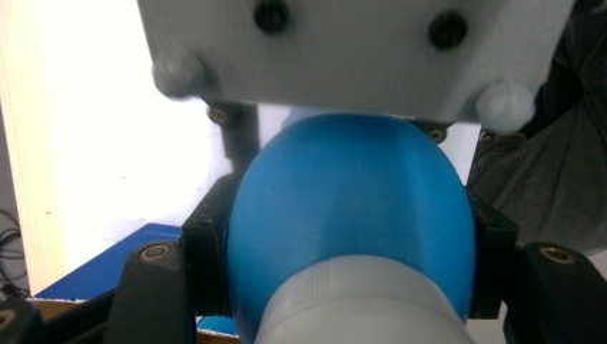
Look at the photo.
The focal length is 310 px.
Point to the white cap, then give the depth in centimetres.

(362,304), 4.9cm

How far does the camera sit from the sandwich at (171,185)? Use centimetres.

Not visible.

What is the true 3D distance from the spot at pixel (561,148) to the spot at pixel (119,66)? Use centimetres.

59.8

